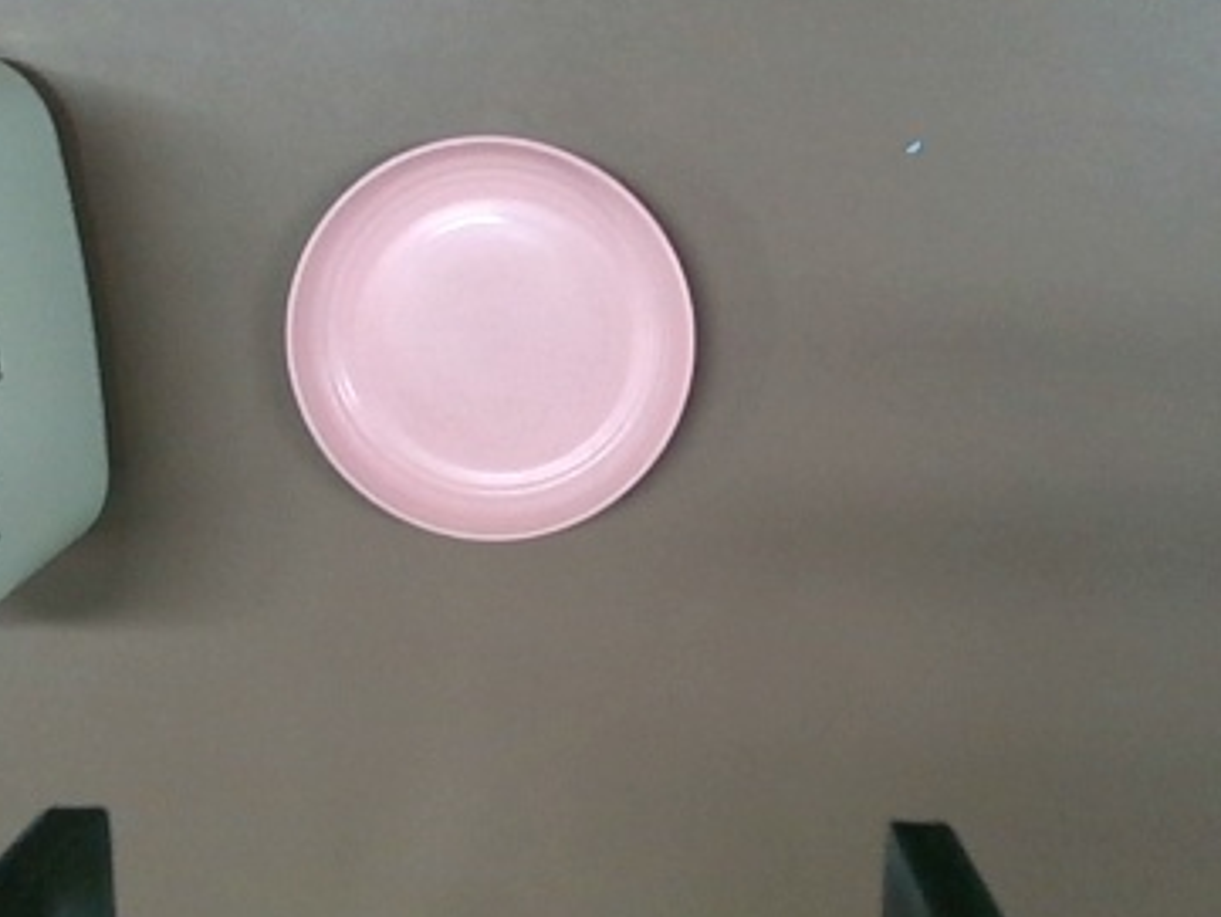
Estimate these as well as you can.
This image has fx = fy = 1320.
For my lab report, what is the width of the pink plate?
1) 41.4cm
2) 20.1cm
2
